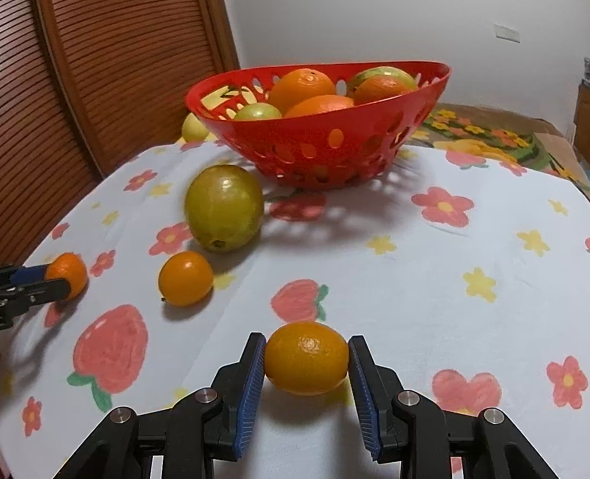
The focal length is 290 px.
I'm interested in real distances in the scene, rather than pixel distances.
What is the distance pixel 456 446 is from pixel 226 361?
0.416 feet

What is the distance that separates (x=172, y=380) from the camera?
14.5 centimetres

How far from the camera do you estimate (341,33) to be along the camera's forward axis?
5.196 ft

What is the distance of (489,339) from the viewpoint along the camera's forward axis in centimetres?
12.9

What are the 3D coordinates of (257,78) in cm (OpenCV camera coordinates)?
(-4.7, -20.1, 32.2)

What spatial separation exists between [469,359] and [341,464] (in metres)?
0.085

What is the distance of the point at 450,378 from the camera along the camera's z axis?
0.120 m

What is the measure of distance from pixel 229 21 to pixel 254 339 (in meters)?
2.390

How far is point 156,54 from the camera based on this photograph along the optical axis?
2.591 feet

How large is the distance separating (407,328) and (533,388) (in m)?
0.084

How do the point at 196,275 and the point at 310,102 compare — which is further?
the point at 310,102

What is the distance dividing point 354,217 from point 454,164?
14.0 centimetres

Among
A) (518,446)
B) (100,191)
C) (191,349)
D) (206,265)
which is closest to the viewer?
(518,446)

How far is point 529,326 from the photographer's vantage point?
126 millimetres

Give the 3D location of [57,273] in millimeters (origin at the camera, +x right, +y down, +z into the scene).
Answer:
(-208, 23, 191)

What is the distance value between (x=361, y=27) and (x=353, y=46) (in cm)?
16.0

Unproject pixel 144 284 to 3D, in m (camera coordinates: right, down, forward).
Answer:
(-0.121, 0.033, 0.209)

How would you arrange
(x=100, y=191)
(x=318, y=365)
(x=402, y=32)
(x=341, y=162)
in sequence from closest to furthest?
1. (x=318, y=365)
2. (x=341, y=162)
3. (x=100, y=191)
4. (x=402, y=32)

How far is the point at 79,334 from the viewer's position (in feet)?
0.589

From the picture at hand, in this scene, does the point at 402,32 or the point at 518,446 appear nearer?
the point at 518,446

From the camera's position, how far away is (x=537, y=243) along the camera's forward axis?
0.169 m

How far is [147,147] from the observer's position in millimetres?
862

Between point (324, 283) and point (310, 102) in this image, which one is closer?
point (324, 283)
